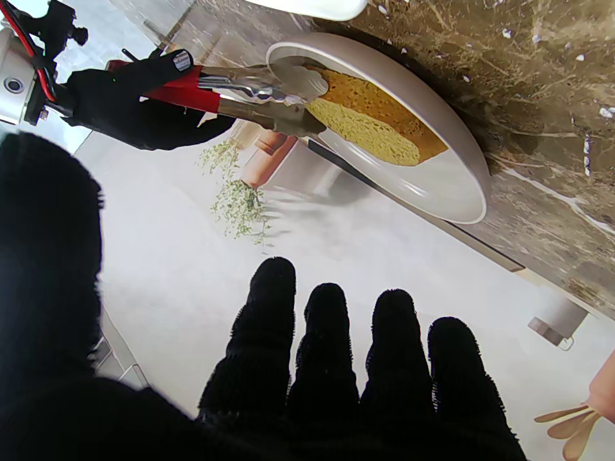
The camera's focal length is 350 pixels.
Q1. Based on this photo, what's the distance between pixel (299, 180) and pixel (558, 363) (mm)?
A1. 575

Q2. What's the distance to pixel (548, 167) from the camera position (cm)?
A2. 24.7

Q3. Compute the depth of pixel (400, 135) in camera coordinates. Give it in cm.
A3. 28.3

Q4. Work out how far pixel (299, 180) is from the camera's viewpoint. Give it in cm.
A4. 79.9

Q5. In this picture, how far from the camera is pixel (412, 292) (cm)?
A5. 63.3

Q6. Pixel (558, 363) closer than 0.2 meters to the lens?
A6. No

